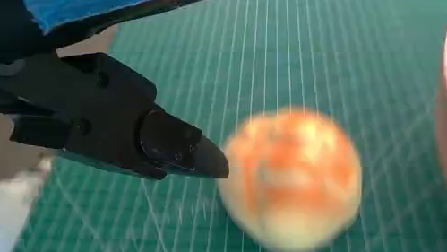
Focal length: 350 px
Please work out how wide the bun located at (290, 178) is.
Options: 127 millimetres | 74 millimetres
74 millimetres

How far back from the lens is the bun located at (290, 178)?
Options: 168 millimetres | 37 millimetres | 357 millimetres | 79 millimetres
168 millimetres

